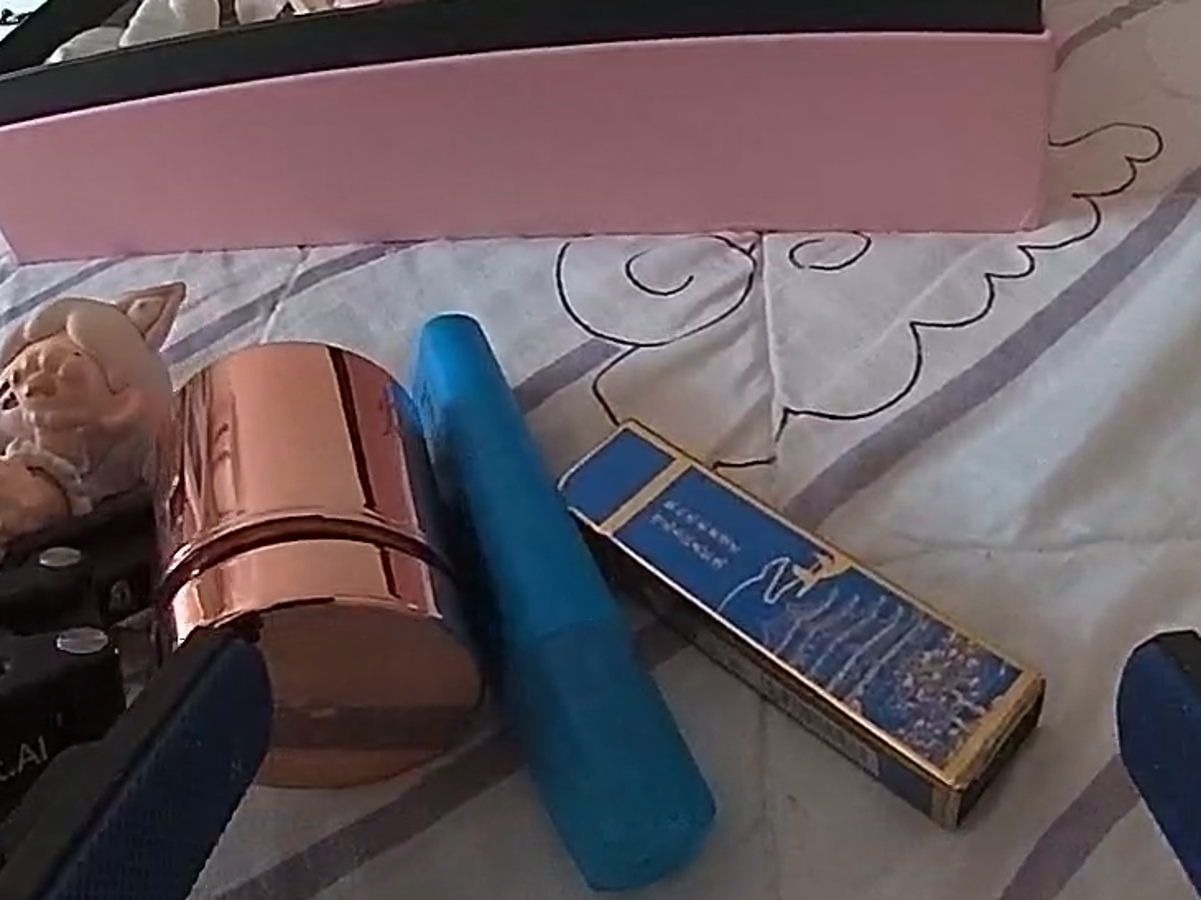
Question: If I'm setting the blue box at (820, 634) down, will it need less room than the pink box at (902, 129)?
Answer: yes

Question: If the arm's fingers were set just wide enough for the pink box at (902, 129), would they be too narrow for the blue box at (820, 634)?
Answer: no

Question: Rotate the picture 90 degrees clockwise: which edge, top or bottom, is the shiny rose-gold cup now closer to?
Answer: top

